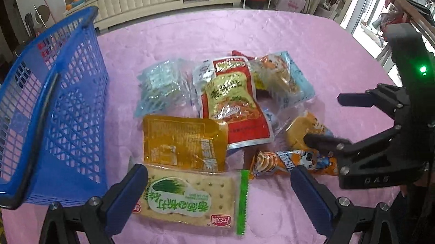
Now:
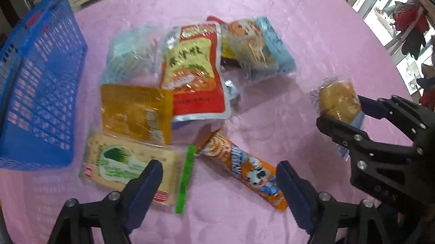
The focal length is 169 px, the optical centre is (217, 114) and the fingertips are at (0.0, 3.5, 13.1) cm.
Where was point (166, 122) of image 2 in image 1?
[221, 150]
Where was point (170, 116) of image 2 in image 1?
[225, 144]
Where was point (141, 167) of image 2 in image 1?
[199, 195]
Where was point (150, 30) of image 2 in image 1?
[180, 63]
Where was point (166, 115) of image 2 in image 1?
[222, 144]
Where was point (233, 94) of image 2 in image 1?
[273, 121]
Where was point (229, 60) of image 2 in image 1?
[260, 91]
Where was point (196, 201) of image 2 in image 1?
[254, 220]
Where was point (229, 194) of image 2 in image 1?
[283, 207]
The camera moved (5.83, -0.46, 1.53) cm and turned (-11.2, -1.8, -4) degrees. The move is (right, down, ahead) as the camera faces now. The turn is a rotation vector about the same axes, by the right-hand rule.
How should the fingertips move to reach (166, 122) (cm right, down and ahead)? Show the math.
In image 1: (221, 150)
Lens distortion: small
With the camera's turn undone = (221, 150) rotated by (11.2, 1.8, 4) degrees = (225, 117)
Disparity in x = 225 - 166 = 59 px
Pixels from centre = 225 - 217 = 8 px
Depth = (focal length * move right - pixels from centre * move ahead) / disparity = (169 * 5.83 - 8 * 1.53) / 59 = (985.27 - 12.24) / 59 = 973.03 / 59 = 16.5 cm
Right of the camera ~ -5.2 cm
Down from the camera ~ 0.8 cm
Offset = (right, down, depth) - fingertips = (-5.2, 0.8, 16.5) - (0.0, 3.5, 13.1) = (-5.2, -2.7, 3.4) cm
Would closing now pinch that exact spot? no
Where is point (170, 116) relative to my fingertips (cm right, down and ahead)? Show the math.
In image 1: (225, 144)
Lens distortion: small
With the camera's turn undone = (225, 144) rotated by (11.2, 1.8, 4) degrees = (229, 111)
Disparity in x = 229 - 170 = 59 px
Pixels from centre = 229 - 217 = 12 px
Depth = (focal length * move right - pixels from centre * move ahead) / disparity = (169 * 5.83 - 12 * 1.53) / 59 = (985.27 - 18.36) / 59 = 966.91 / 59 = 16.4 cm
Right of the camera = (x - centre x) * depth / focal length = (170 - 217) * 16.4 / 169 = -4.6 cm
Down from the camera = (y - centre y) * depth / focal length = (116 - 114) * 16.4 / 169 = 0.2 cm
Offset = (right, down, depth) - fingertips = (-4.6, 0.2, 16.4) - (0.0, 3.5, 13.1) = (-4.6, -3.3, 3.3) cm
Would closing now pinch that exact spot? no
